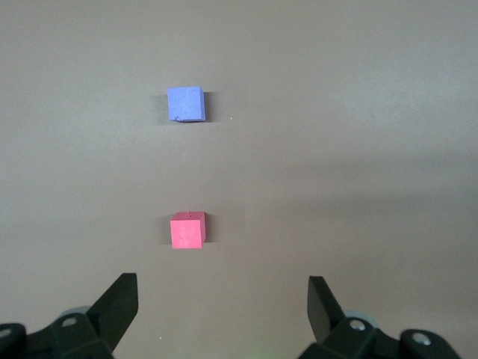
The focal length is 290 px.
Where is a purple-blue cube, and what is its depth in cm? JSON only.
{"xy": [186, 105], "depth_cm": 53.3}
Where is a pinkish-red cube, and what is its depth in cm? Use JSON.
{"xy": [187, 230], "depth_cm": 57.5}
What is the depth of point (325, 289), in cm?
13.5
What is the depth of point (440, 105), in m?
0.59
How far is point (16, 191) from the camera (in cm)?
62.3
